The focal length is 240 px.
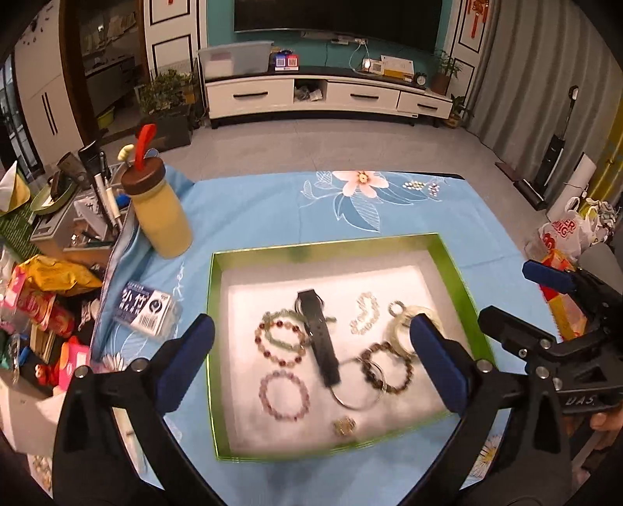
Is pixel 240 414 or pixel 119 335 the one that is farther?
pixel 119 335

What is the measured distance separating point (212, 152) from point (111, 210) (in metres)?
1.25

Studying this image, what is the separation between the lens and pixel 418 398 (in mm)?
216

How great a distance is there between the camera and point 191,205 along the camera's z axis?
0.38 meters

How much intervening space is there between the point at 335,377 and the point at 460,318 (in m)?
0.16

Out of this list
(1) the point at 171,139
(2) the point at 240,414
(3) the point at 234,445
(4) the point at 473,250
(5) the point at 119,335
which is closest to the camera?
(3) the point at 234,445

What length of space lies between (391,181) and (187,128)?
144.3 centimetres

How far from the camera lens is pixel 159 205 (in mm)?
256

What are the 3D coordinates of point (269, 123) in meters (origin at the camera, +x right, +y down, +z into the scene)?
(-0.315, -0.920, 1.596)

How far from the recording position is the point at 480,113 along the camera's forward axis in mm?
1796

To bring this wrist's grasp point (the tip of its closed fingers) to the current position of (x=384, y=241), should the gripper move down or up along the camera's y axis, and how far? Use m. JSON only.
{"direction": "up", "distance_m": 0.041}

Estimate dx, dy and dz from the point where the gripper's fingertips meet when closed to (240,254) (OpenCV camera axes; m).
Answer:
(-0.076, -0.026, 0.116)

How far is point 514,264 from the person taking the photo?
35.2 centimetres

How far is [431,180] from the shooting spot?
0.49 meters

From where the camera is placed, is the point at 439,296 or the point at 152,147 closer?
the point at 439,296

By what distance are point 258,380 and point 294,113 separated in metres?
1.80

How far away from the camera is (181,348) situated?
0.08m

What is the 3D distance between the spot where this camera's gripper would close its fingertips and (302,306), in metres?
0.14

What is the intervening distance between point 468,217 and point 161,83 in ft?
6.24

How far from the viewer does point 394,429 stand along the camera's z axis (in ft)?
0.64

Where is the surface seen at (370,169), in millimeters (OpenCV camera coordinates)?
(341, -450, 1308)

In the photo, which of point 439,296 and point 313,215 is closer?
point 439,296

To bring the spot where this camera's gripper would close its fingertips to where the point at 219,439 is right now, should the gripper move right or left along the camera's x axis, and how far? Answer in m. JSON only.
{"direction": "left", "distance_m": 0.075}

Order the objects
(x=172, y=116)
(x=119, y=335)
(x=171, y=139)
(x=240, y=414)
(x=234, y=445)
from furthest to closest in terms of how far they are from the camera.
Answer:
(x=171, y=139) > (x=172, y=116) > (x=119, y=335) > (x=240, y=414) > (x=234, y=445)

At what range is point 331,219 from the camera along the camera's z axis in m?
0.39

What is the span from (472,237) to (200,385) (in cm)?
49.9

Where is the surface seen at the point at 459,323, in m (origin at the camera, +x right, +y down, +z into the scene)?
(0.179, 0.092, 0.238)
